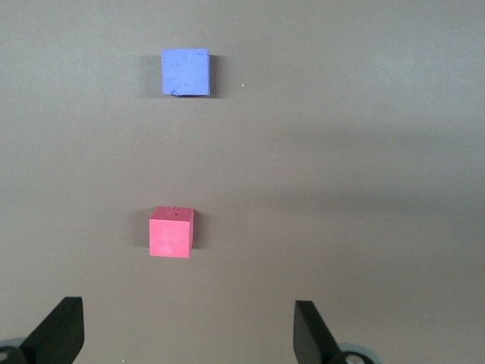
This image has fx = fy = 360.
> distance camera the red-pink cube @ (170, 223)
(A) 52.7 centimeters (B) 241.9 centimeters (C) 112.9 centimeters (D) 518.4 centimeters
A
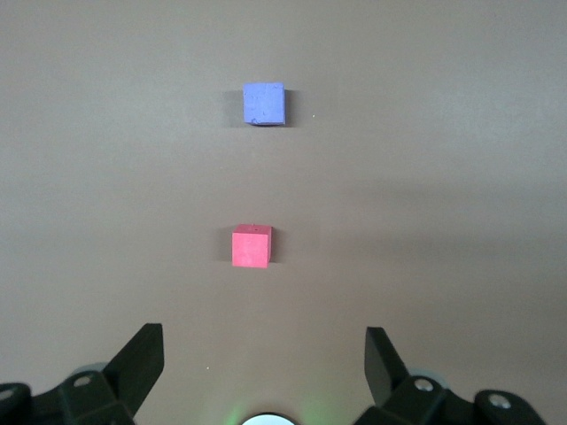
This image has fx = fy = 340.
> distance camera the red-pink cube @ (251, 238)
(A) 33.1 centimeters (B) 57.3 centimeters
B
